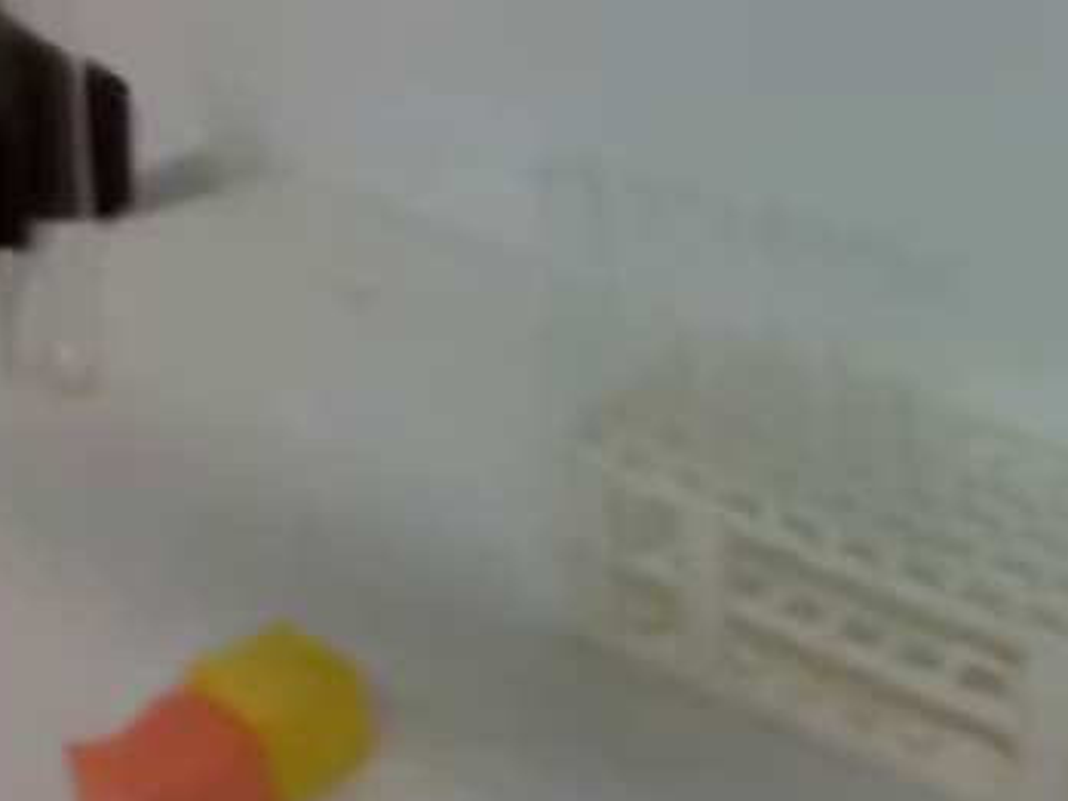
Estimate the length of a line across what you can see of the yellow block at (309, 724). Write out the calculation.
Actual size ~ 4.5 cm
Edges: (244, 642), (347, 771)
Size in the image = sqrt((347 - 244)**2 + (771 - 642)**2) = 165 px
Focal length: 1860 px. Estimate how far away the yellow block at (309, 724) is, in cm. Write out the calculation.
Distance = focal length * actual size / size in the image = 1860 * 4.5 / 165 = 50.7 cm
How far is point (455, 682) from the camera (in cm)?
55.3
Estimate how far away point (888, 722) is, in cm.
53.2
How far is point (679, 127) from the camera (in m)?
0.72
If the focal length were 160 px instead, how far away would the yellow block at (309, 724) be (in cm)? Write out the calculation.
Distance = focal length * actual size / size in the image = 160 * 4.5 / 165 = 4.4 cm
